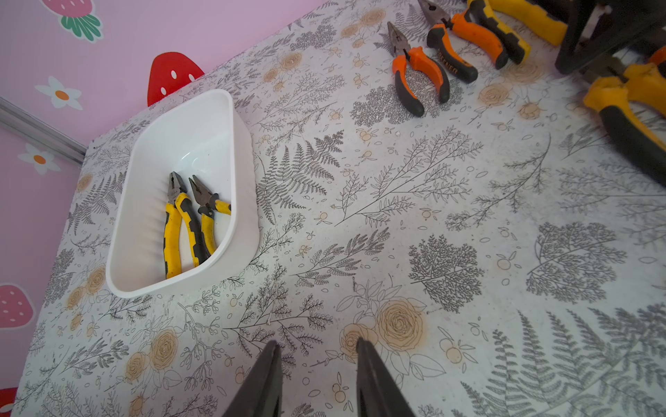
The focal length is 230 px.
the white storage box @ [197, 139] or the yellow-and-black pliers @ [209, 200] closer to end-of-arm tool - the yellow-and-black pliers
